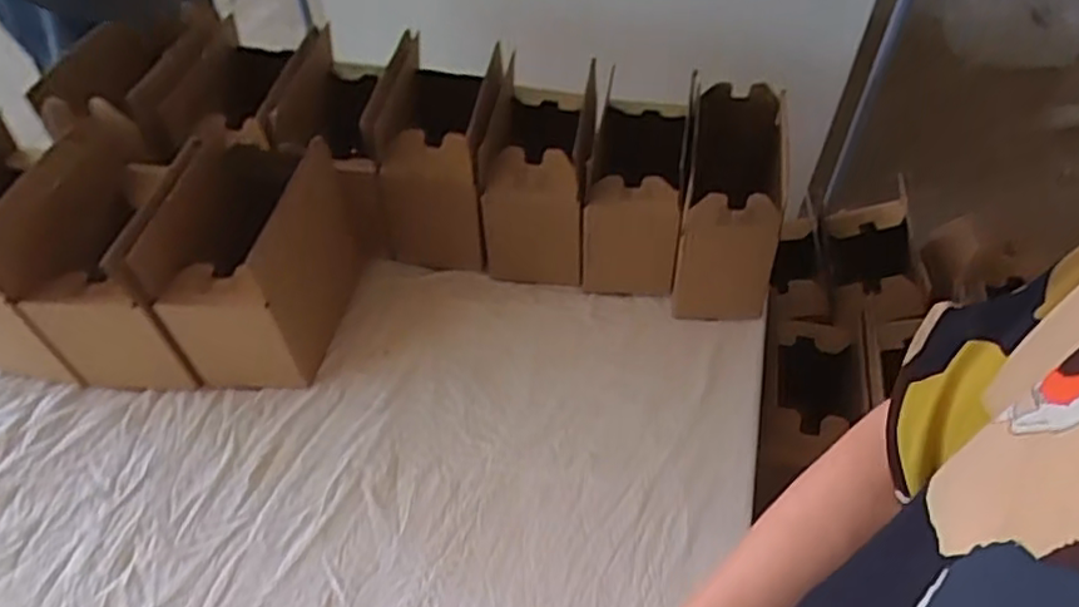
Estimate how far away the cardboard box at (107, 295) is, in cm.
77.9
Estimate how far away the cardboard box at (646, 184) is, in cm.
90.9
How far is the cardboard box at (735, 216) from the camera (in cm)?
88.0
